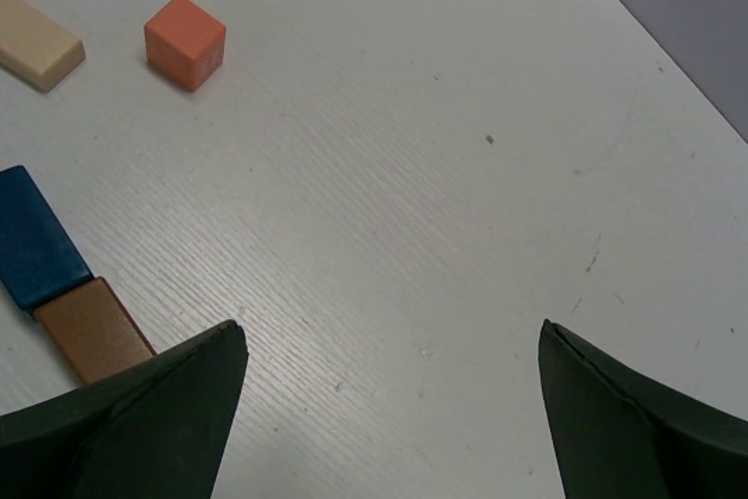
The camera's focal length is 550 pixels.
A stop to keep the pale tan block seen at column 6, row 28 from being shoved away by the gripper should go on which side of the pale tan block seen at column 6, row 28, left or right, in the camera's view? Answer in JSON.
Answer:
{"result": "left"}
Seen from the camera, to align the gripper with the blue block seen at column 34, row 258, should I move the gripper right or left? Answer in JSON.
Answer:
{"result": "left"}
If the gripper pushed the blue block seen at column 34, row 258 sideways away from itself, which way would the blue block seen at column 34, row 258 slide, left or right, from the camera's view? Answer in JSON.
Answer:
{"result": "left"}
Reading the photo row by row from the top, which of the blue block seen at column 34, row 258 or the pale tan block seen at column 6, row 28 would you reach first? Answer in JSON.
Answer:
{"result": "the pale tan block"}
